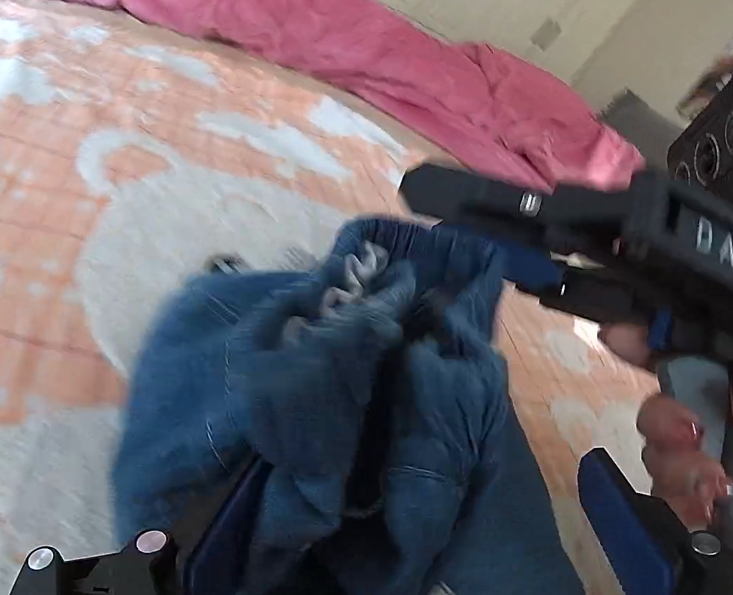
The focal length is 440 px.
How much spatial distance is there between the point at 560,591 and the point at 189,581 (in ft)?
0.689

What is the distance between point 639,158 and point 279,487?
1.245 m

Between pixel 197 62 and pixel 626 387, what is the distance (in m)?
0.694

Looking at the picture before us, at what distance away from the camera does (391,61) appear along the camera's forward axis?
2.531 feet

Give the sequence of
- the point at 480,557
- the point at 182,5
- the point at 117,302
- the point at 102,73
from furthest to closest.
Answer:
the point at 182,5 > the point at 102,73 > the point at 117,302 > the point at 480,557

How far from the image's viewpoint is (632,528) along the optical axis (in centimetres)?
6.8

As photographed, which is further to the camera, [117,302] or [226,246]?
[226,246]

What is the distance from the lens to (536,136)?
0.837m

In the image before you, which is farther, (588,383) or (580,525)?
(588,383)

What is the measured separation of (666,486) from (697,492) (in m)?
0.013

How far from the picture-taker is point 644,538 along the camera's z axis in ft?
0.205

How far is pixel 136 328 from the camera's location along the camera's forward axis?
0.631ft

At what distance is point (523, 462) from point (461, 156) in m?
0.694

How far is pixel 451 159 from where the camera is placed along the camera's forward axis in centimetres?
79.2

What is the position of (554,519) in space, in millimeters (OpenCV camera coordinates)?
(110, 133, 218)

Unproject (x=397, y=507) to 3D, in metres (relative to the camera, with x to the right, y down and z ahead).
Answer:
(0.007, 0.059, 0.112)

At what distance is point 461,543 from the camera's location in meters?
0.177

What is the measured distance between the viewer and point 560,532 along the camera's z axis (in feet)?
0.717

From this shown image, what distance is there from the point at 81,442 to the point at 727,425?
0.243 m

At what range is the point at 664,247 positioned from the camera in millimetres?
80

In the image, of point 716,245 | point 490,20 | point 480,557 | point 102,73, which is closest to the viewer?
point 716,245

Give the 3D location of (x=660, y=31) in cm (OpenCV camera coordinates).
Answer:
(172.1, -174.8, 186.9)

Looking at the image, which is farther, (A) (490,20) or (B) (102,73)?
(A) (490,20)
